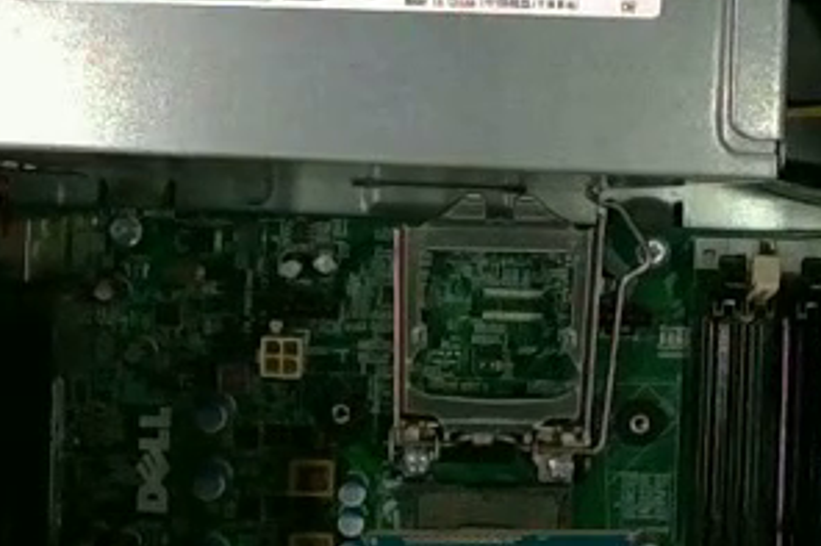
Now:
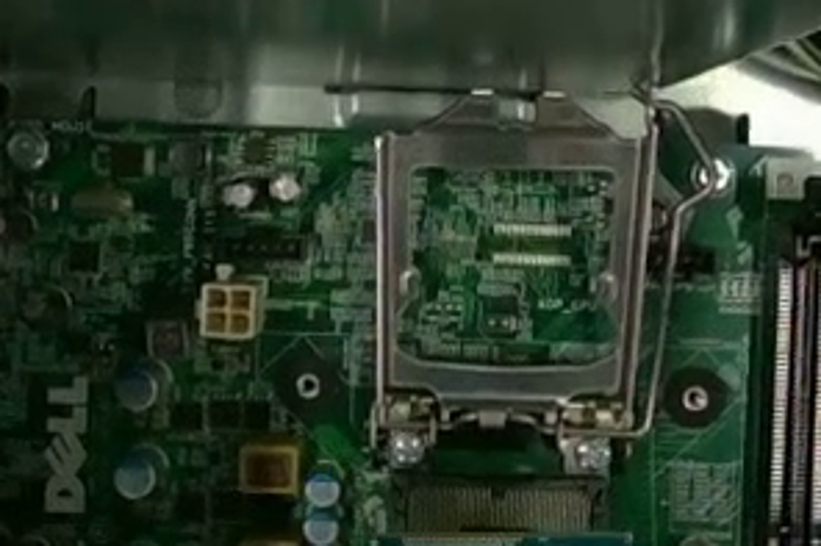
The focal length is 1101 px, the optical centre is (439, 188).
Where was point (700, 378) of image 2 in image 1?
[643, 407]
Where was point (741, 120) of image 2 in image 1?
[677, 207]
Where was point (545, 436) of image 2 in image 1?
[523, 452]
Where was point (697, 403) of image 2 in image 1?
[641, 427]
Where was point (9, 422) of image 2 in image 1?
[110, 442]
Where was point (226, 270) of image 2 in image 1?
[277, 324]
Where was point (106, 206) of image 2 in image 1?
[185, 275]
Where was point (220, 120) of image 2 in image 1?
[271, 207]
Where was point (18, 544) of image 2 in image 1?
[117, 536]
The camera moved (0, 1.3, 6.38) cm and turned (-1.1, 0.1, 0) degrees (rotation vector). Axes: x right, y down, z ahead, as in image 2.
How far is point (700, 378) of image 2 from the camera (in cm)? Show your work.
In image 1: (643, 407)
Lens distortion: small
Corrected for the turn = (643, 407) rotated by (1.1, -0.1, 0) degrees = (640, 385)
Disparity in x = 640 - 700 = -60 px
Pixels from centre = 640 - 439 = 201 px
Depth = (focal length * move right - pixels from centre * move ahead) / disparity = (1101 * 0 - 201 * 6.38) / (-60) = (0 - 1282.38) / (-60) = -1282.38 / (-60) = 21.4 cm
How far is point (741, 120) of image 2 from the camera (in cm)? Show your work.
In image 1: (677, 207)
Lens distortion: small
Corrected for the turn = (677, 207) rotated by (1.1, -0.1, 0) degrees = (675, 186)
Disparity in x = 675 - 741 = -66 px
Pixels from centre = 675 - 439 = 236 px
Depth = (focal length * move right - pixels from centre * move ahead) / disparity = (1101 * 0 - 236 * 6.38) / (-66) = (0 - 1505.68) / (-66) = -1505.68 / (-66) = 22.8 cm
